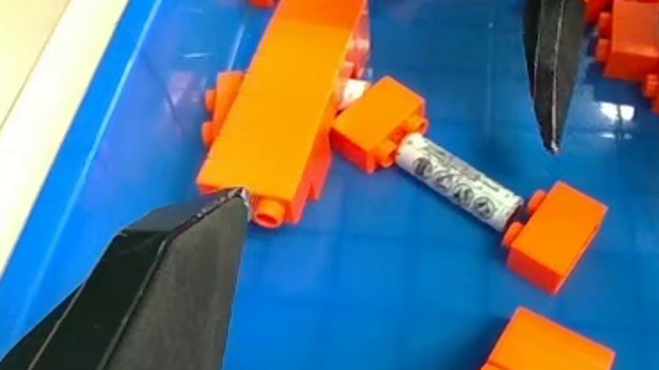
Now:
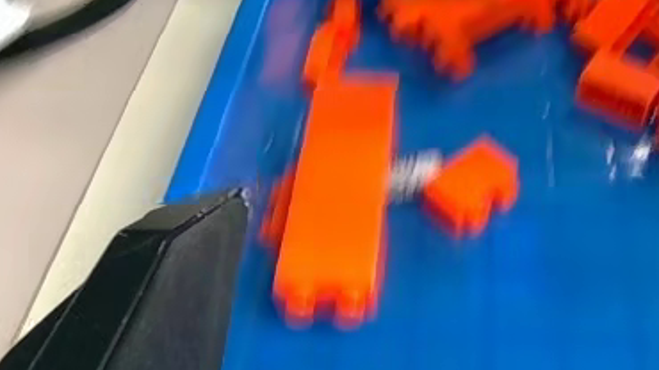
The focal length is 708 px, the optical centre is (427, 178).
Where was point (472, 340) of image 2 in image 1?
[398, 242]
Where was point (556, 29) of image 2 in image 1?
out of view
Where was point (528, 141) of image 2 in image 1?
[468, 54]
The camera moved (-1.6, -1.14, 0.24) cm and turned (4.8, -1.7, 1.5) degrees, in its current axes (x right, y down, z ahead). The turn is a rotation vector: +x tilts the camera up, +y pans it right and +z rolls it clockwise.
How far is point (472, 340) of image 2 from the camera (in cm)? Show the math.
Match in image 1: (398, 242)
Lens distortion: small
Without the rotation = (398, 242) rotated by (-4.8, 1.7, -1.5) degrees = (421, 303)
Parallax in x = 421 - 472 = -51 px
Pixels from centre = 421 - 427 = -6 px
Depth = (focal length * move right - pixels from centre * move ahead) / parallax = (708 * (-1.6) - (-6) * 0.24) / (-51) = (-1132.8 - (-1.44)) / (-51) = -1131.36 / (-51) = 22.2 cm
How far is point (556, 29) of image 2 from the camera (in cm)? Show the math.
Match in image 1: out of view, so can't triangulate
Depth ≈ 31.7 cm
